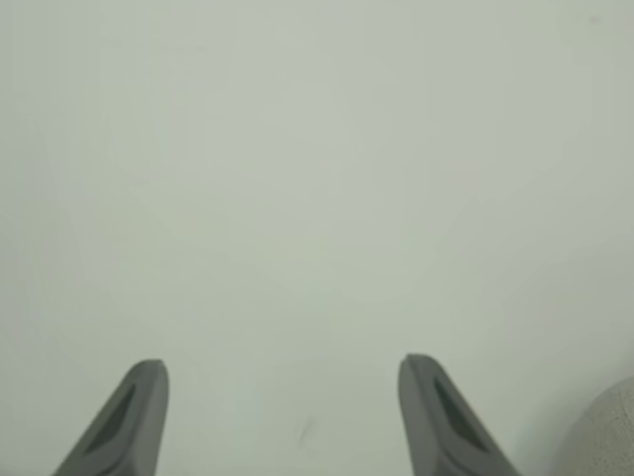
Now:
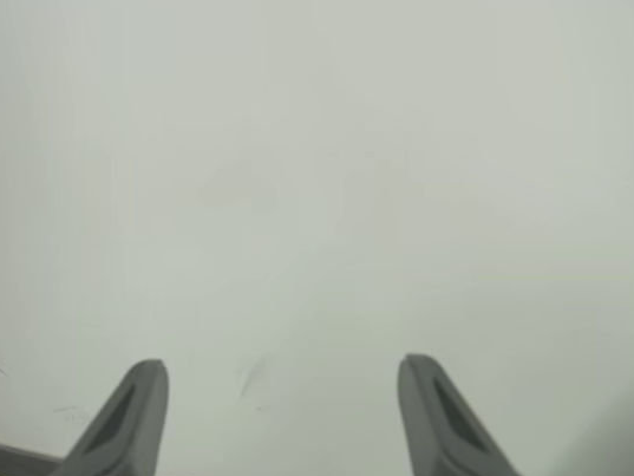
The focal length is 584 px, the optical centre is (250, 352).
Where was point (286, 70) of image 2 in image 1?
[316, 257]
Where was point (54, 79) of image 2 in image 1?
[180, 266]
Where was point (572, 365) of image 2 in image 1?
[495, 403]
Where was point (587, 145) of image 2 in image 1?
[479, 287]
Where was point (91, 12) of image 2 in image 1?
[205, 232]
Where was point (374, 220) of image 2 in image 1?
[371, 331]
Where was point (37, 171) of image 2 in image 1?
[163, 316]
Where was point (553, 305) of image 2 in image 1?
[477, 370]
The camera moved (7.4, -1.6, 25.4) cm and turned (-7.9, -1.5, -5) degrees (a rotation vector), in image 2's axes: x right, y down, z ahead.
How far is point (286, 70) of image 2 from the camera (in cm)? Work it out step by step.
In image 1: (316, 257)
Lens distortion: small
Without the rotation = (316, 257) rotated by (7.9, 1.5, 5) degrees = (346, 179)
Parallax in y = 179 - 70 = 109 px
Pixels from centre = 179 - 352 = -173 px
Depth = (focal length * move down - pixels from centre * move ahead) / parallax = (584 * (-1.6) - (-173) * 25.4) / 109 = (-934.4 - (-4394.2)) / 109 = 3459.8 / 109 = 31.7 cm
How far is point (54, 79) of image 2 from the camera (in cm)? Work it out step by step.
In image 1: (180, 266)
Lens distortion: small
Without the rotation = (180, 266) rotated by (7.9, 1.5, 5) degrees = (205, 177)
Parallax in x = 205 - 54 = 151 px
Pixels from centre = 205 - 250 = -45 px
Depth = (focal length * move right - pixels from centre * move ahead) / parallax = (584 * 7.4 - (-45) * 25.4) / 151 = (4321.6 - (-1143)) / 151 = 5464.6 / 151 = 36.2 cm
